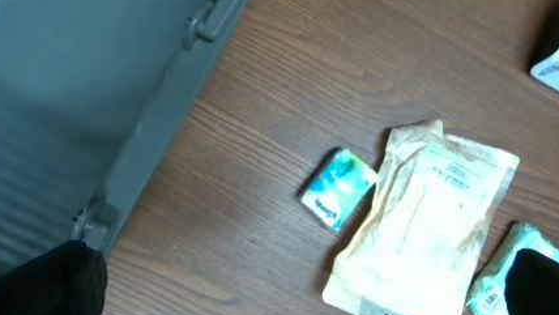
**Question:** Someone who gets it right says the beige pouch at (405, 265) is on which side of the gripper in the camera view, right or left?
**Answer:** right

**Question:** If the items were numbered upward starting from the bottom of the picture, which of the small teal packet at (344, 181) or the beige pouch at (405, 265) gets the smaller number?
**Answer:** the beige pouch

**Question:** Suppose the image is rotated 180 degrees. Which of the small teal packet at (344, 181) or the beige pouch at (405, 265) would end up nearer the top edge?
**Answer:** the beige pouch

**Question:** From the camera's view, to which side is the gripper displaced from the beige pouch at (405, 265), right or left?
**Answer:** left

